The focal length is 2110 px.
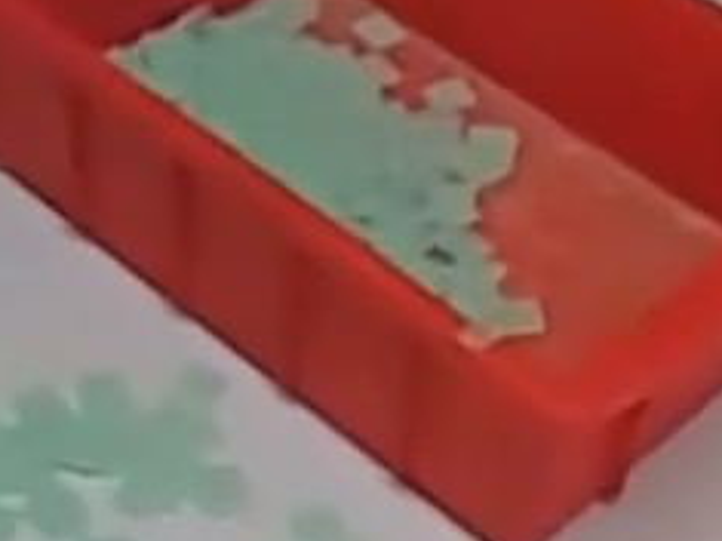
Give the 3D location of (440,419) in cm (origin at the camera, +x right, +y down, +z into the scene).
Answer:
(1.7, 3.1, 44.4)

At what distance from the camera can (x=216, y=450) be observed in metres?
0.480

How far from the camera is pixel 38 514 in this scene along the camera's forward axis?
0.464m

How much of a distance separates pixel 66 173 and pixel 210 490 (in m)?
0.095

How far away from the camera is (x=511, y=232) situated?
532mm

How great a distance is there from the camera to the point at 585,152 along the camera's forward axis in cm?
55.3

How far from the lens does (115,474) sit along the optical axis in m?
0.472

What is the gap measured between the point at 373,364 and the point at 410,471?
33 mm

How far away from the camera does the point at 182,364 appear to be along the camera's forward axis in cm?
49.6

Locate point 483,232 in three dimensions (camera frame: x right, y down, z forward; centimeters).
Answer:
(3.1, -1.0, 53.0)

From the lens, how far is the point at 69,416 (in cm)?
48.2

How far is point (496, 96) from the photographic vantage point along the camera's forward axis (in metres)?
0.557

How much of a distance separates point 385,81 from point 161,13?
0.209 feet

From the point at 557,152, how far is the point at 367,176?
53mm

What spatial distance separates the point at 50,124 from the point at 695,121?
15.8 cm

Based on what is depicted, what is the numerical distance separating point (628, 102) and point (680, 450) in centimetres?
9.2

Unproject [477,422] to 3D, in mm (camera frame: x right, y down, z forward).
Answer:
(24, 31, 436)

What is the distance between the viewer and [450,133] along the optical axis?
55.6cm
